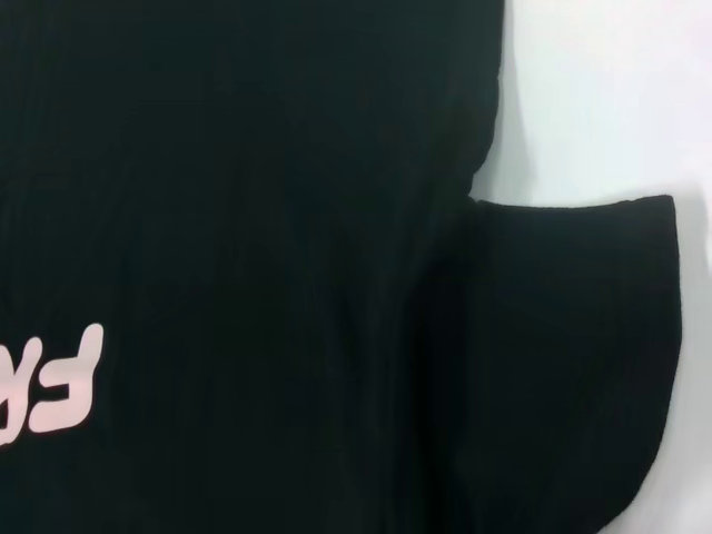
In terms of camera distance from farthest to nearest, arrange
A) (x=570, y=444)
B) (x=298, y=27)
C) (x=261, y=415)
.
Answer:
(x=298, y=27) → (x=261, y=415) → (x=570, y=444)

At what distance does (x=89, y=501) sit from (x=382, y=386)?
13.0 cm

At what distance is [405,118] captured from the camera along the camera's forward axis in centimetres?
27.5

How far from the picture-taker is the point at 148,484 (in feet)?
0.85

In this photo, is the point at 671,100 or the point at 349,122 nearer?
the point at 671,100

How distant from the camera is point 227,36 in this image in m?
0.34

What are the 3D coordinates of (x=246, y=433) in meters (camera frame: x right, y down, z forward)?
(-0.043, 0.061, 0.250)

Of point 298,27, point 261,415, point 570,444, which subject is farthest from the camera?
point 298,27

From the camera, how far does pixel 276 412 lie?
248 mm

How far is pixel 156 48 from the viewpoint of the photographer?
1.178 feet

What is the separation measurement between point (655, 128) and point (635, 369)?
84 millimetres

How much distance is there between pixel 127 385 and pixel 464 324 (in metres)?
0.14

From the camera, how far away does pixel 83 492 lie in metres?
0.27

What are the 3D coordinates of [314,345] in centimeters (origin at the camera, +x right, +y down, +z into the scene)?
(-1.8, 2.9, 25.2)

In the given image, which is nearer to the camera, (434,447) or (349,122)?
(434,447)

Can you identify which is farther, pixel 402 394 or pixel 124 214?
pixel 124 214

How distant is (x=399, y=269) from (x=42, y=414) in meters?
0.17

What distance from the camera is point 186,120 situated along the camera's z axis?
329 millimetres

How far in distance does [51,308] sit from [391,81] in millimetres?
188

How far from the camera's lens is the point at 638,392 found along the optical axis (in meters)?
0.20

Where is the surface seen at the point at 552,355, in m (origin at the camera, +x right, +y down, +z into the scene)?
(0.061, 0.028, 0.216)

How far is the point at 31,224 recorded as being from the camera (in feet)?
1.14

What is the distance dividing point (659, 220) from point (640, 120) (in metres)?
0.04
